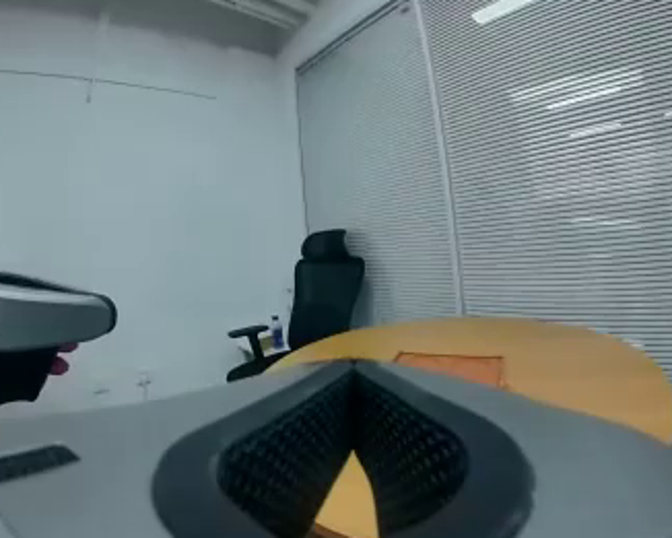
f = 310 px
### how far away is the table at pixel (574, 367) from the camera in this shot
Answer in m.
0.633 metres.

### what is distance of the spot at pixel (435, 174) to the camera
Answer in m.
1.371 metres.

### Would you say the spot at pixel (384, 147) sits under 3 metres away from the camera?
Yep.

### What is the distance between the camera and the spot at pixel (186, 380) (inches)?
75.9 inches.

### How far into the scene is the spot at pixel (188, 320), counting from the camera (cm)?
192.9 centimetres.

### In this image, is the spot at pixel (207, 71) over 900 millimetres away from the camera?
Yep.

